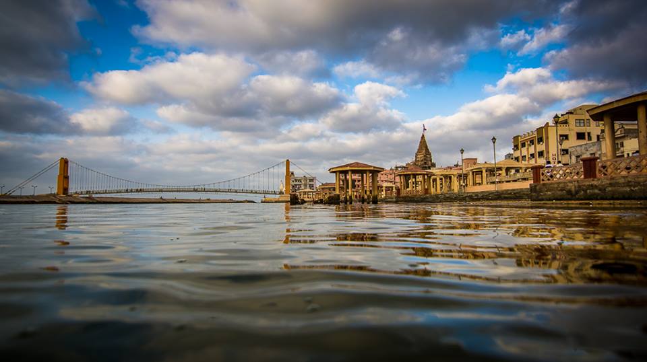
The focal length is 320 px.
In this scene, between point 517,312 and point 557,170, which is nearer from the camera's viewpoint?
point 517,312

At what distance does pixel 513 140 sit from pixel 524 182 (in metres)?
31.4

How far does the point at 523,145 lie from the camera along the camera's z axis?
157 ft

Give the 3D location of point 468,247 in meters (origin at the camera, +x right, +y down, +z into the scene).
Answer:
(1.12, 0.51, 2.51)

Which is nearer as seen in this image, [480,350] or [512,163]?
[480,350]

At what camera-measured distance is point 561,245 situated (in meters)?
2.42

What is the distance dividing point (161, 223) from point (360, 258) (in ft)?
16.0

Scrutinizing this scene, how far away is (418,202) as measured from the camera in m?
27.9

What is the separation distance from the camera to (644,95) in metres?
11.1

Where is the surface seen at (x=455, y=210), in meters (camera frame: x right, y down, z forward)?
(4.02, 0.91, 9.90)

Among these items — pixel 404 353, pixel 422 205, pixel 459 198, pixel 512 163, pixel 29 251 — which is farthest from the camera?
pixel 512 163

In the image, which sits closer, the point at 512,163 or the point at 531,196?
the point at 531,196

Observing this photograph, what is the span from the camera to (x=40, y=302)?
1.18m

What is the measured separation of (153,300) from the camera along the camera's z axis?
47.3 inches

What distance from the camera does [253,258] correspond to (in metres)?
2.09

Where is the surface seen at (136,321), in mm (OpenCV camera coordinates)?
(-559, 422, 971)

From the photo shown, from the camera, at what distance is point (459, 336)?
873 mm

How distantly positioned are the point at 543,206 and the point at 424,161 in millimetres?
69900

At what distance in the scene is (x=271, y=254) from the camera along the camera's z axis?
229cm

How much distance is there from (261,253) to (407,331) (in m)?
1.56

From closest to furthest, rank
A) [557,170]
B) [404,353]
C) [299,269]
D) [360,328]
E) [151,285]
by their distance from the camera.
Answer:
[404,353]
[360,328]
[151,285]
[299,269]
[557,170]

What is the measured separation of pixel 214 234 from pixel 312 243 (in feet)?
4.85

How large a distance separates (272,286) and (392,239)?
6.56ft
